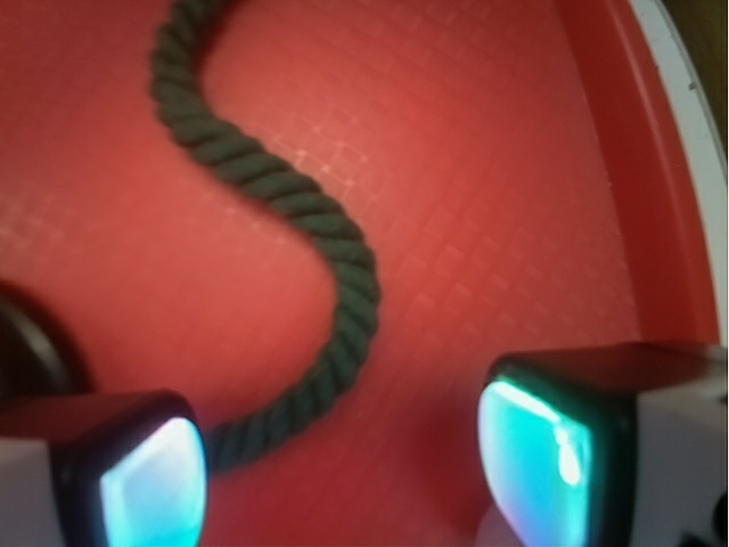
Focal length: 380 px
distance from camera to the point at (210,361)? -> 4.1 in or so.
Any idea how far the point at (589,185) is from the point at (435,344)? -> 2.7 in
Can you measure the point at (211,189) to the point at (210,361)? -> It comes to 1.9 in.
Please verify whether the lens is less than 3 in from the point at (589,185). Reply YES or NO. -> NO
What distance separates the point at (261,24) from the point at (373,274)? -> Straight line: 3.2 in.
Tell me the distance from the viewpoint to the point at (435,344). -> 4.3 in from the camera.
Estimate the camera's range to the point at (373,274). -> Its depth is about 4.0 in.
